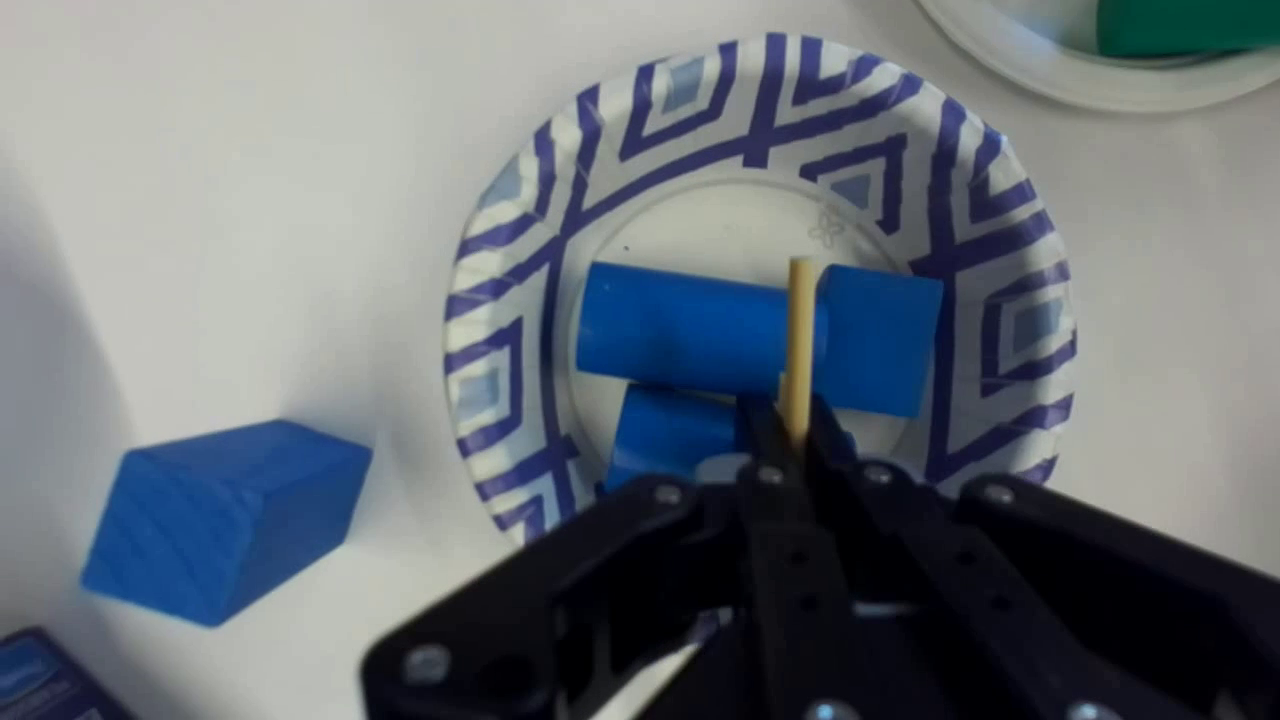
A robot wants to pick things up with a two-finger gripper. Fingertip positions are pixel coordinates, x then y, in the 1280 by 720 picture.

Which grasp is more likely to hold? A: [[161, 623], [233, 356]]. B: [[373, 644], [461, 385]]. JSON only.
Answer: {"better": "A", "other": "misses"}

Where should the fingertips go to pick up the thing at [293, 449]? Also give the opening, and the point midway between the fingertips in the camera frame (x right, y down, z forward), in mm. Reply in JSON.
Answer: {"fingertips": [[195, 636], [306, 376]], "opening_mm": 67, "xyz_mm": [-93, 34, 173]}

